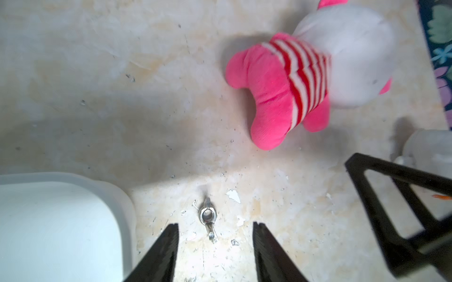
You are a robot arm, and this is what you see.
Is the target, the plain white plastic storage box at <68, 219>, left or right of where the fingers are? The plain white plastic storage box at <68, 219> is positioned to the gripper's left.
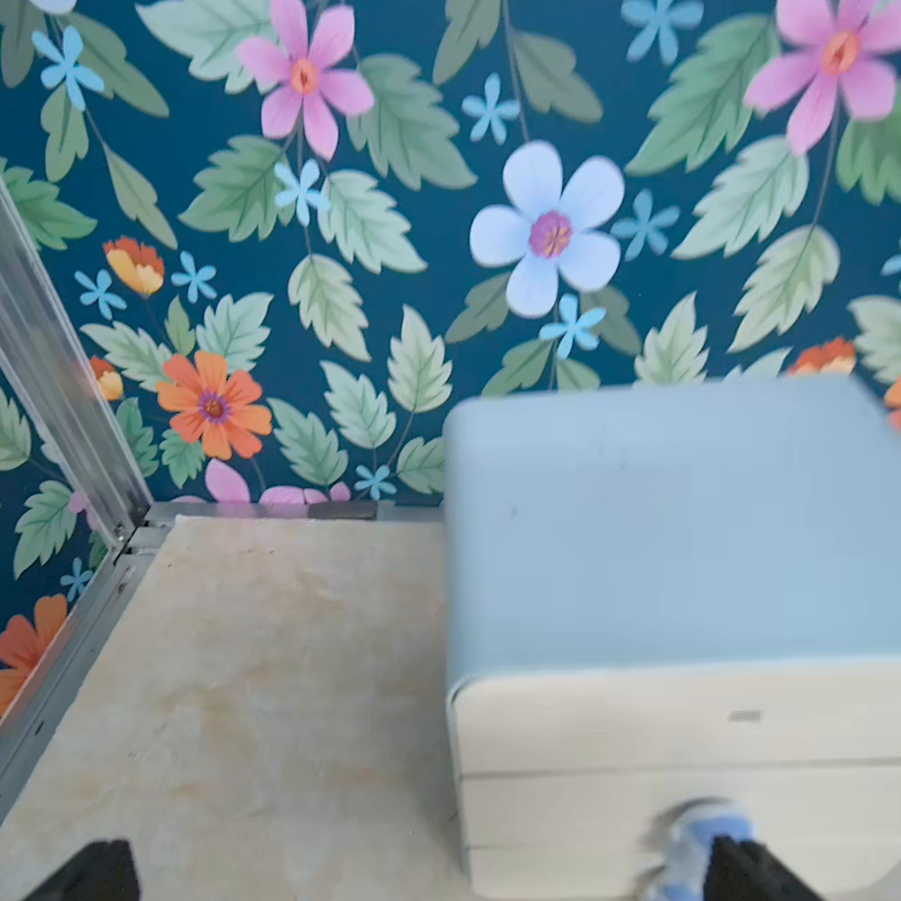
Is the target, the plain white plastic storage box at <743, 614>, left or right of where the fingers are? The plain white plastic storage box at <743, 614> is positioned to the gripper's right.
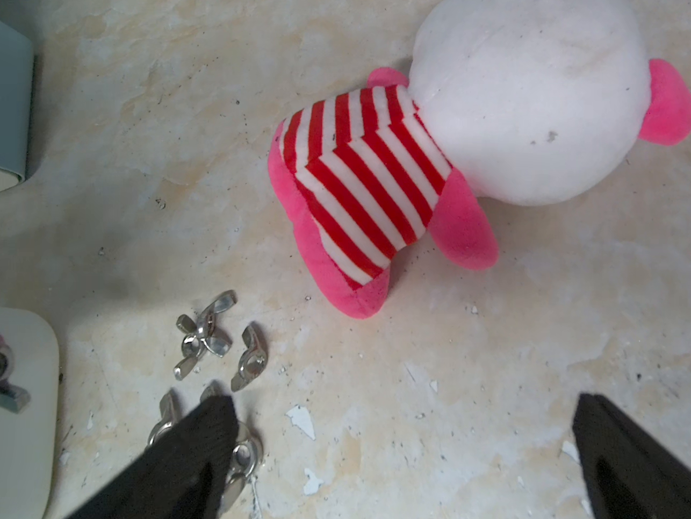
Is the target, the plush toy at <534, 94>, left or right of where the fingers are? The plush toy at <534, 94> is positioned to the gripper's right.
